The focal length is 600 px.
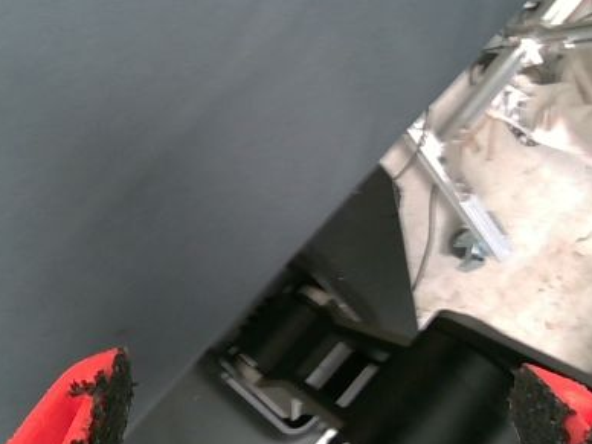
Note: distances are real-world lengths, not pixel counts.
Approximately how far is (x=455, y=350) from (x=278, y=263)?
0.32m

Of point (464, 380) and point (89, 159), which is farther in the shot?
point (464, 380)

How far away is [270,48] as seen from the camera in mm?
214

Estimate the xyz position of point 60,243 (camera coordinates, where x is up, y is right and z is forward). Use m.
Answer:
(-0.007, -0.076, 0.188)

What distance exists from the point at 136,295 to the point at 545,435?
0.481 feet

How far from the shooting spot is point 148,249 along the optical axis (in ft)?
0.67

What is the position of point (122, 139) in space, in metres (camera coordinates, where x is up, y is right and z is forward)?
(0.027, -0.057, 0.193)

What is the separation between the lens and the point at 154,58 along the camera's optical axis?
7.66 inches

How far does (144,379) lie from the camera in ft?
0.68

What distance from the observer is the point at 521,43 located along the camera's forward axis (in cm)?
123.4

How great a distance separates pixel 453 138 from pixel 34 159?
45.55 inches

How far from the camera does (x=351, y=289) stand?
93.9 centimetres

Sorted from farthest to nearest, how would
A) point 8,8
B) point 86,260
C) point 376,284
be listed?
point 376,284 > point 86,260 > point 8,8

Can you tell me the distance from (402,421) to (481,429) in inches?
2.41

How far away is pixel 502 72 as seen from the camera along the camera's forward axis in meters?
1.25

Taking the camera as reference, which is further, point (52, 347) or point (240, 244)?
point (240, 244)

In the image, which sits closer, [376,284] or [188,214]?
[188,214]

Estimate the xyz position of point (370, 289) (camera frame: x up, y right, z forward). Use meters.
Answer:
(-0.108, 0.118, 0.957)

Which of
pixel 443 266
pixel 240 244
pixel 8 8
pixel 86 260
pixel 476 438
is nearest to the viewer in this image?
pixel 8 8

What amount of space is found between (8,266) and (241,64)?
0.338ft

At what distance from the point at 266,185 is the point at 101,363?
0.14 m

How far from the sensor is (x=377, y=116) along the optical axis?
0.784 feet

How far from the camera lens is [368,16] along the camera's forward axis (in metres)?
0.23
